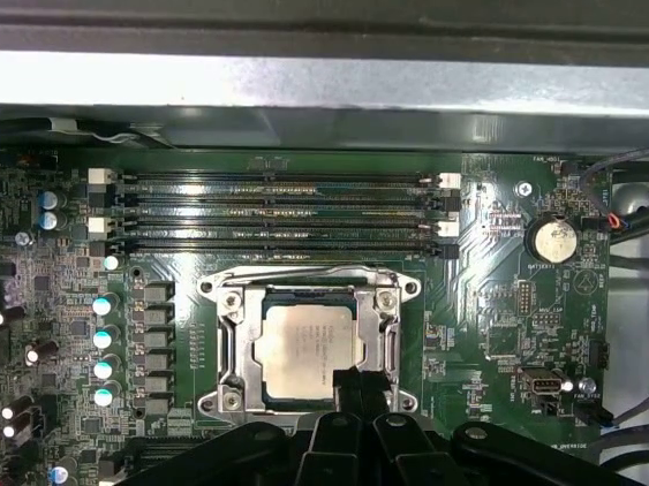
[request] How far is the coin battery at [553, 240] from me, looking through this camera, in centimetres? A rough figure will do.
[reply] 21 cm
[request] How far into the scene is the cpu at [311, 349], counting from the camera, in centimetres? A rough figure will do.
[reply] 21 cm
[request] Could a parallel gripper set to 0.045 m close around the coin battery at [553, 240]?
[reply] yes
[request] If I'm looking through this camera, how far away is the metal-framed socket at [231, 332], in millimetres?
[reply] 209 mm
